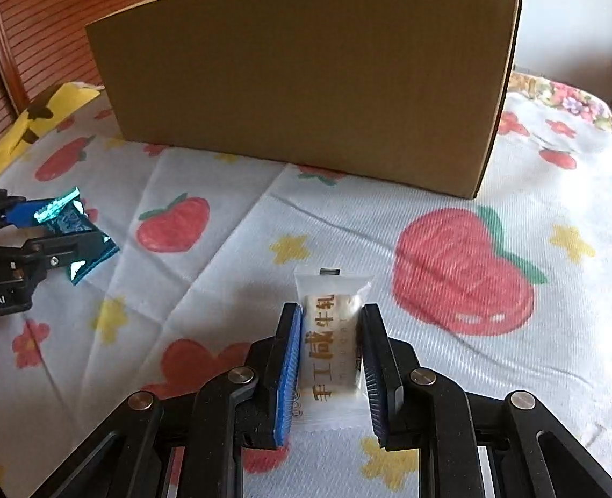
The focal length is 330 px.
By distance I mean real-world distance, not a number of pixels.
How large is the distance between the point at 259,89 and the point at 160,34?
0.265 feet

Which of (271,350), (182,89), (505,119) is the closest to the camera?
(271,350)

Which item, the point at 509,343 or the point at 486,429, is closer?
the point at 486,429

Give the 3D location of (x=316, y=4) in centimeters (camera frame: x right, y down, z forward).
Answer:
(0.3, -11.3, 12.3)

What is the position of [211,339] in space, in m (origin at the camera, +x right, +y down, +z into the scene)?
(-0.042, 0.040, 0.138)

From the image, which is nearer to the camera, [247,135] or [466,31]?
[466,31]

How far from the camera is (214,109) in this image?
0.201 meters

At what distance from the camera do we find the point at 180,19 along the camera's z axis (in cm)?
15.2

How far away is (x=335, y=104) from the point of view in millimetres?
165

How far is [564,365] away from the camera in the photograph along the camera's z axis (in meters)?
0.107

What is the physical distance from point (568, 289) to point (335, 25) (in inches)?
6.97

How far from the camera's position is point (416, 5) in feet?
0.353

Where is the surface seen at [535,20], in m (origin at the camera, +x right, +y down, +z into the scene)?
(1.183, -1.177, 1.099)

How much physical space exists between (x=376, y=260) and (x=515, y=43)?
123 millimetres

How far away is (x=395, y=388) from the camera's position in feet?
0.234

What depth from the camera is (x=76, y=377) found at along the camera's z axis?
12.6 centimetres

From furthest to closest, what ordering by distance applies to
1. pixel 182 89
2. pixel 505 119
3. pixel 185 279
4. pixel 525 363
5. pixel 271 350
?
1. pixel 505 119
2. pixel 182 89
3. pixel 185 279
4. pixel 525 363
5. pixel 271 350

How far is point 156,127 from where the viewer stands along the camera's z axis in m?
0.239

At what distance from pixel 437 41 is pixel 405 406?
14.1 centimetres

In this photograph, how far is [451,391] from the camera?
6.8 cm

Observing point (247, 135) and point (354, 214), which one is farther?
point (247, 135)

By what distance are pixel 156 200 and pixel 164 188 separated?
12 mm

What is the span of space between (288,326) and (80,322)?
12.6 cm
